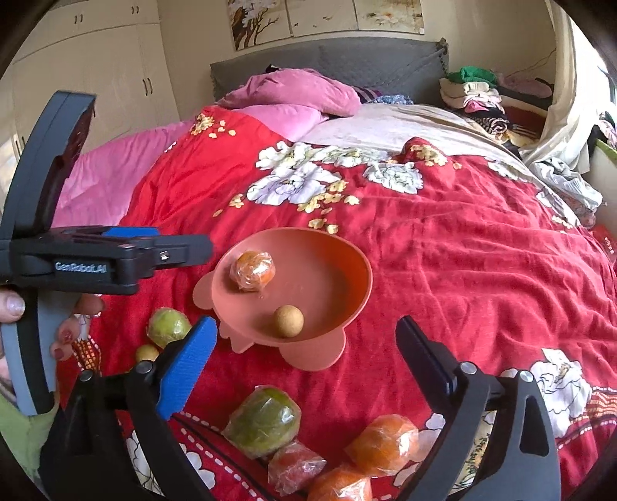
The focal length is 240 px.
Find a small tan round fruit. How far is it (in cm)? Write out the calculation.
Position in the image: (288, 321)
Opposite edges: (274, 321), (304, 321)
Size in pixels = 304 − 274 = 30 px
Actual size ≈ 2.4 cm
Distance from the camera = focal length × actual size ÷ size in pixels = 240 × 2.4 ÷ 30 = 19.2 cm
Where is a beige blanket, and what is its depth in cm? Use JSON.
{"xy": [386, 127], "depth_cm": 74.1}
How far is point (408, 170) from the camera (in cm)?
36.6
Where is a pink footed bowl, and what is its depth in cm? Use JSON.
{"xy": [332, 269], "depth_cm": 23.0}
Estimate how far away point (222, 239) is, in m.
0.289
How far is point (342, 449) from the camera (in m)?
0.114
